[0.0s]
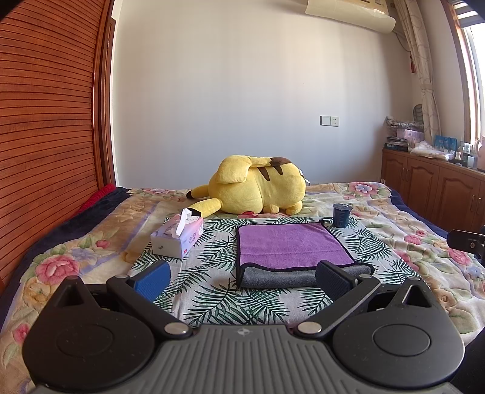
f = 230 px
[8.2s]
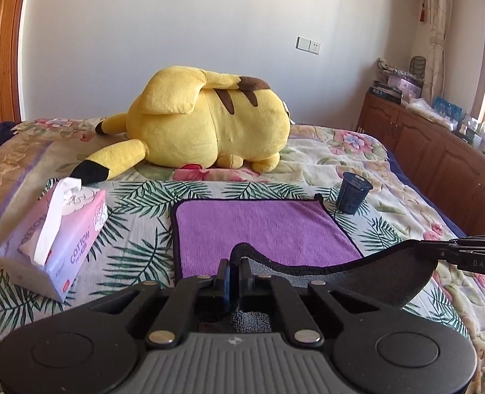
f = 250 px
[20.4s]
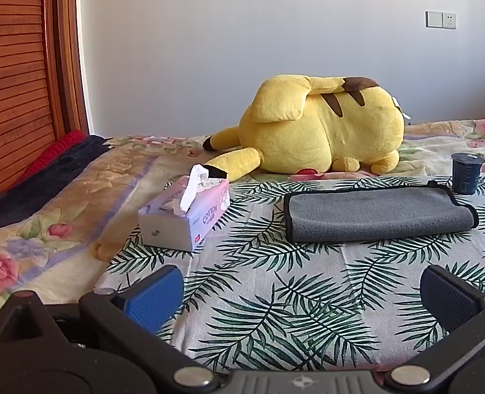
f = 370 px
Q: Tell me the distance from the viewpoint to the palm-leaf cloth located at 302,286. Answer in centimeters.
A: 41 cm
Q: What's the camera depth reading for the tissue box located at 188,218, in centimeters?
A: 48 cm
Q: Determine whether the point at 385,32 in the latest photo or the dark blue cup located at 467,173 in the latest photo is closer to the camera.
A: the dark blue cup located at 467,173 in the latest photo
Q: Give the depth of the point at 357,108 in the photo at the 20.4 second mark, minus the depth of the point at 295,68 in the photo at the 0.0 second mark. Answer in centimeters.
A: -79 cm
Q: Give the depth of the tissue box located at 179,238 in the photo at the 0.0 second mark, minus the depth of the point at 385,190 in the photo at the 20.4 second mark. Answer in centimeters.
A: -12 cm
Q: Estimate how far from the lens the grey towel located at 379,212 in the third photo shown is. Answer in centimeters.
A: 53 cm
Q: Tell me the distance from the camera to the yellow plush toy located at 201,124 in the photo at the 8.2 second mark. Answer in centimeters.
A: 49 cm
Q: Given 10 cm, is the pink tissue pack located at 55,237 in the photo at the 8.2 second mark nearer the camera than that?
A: no
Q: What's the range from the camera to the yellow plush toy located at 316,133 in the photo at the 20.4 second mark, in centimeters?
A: 77 cm
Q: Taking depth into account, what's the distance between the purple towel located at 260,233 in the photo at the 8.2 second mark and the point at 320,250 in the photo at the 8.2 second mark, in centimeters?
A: 9 cm
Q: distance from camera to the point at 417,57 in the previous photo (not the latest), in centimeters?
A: 137 cm
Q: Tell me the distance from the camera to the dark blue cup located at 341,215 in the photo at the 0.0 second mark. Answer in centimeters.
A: 66 cm
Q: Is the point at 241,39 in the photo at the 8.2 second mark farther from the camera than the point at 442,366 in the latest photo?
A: yes
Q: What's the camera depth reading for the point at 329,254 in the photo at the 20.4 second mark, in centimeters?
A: 46 cm
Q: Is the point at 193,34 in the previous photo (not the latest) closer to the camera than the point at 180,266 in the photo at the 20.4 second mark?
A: no
